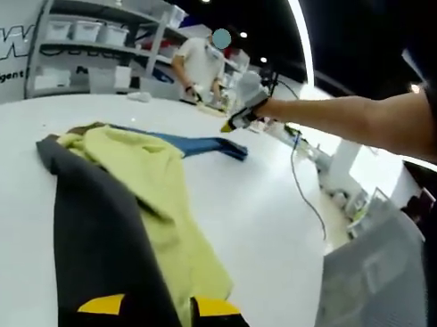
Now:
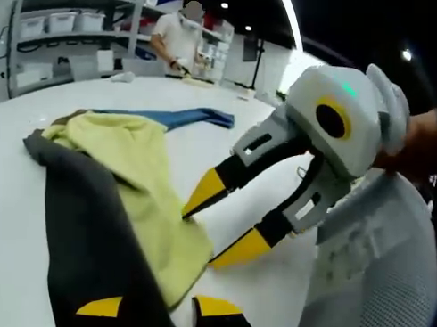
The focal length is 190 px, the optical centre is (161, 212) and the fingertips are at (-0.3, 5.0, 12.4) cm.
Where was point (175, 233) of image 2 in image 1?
[194, 265]
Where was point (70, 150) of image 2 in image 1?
[87, 162]
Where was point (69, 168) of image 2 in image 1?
[85, 181]
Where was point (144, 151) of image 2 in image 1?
[163, 176]
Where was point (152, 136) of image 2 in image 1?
[171, 161]
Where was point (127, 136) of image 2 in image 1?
[145, 157]
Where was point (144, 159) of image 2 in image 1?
[164, 184]
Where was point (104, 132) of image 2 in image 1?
[123, 149]
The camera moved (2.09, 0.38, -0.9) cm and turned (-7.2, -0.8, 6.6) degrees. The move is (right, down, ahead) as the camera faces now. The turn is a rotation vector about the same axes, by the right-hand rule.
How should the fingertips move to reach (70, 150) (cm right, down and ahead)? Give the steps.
Match in image 1: (87, 162)
Lens distortion: too large to triangulate
Depth ≈ 19.5 cm
Right of the camera ≈ -10.5 cm
Down from the camera ≈ -7.3 cm
From the fingertips = (right, down, depth) - fingertips = (-10.5, -7.3, 19.5) - (-0.3, 5.0, 12.4) = (-10.2, -12.3, 7.1) cm
Would the fingertips close on that exact spot? no
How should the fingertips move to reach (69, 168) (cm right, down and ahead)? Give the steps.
Match in image 1: (85, 181)
Lens distortion: too large to triangulate
Depth ≈ 18.0 cm
Right of the camera ≈ -9.7 cm
Down from the camera ≈ -4.6 cm
From the fingertips = (right, down, depth) - fingertips = (-9.7, -4.6, 18.0) - (-0.3, 5.0, 12.4) = (-9.4, -9.6, 5.6) cm
Would the fingertips close on that exact spot? no
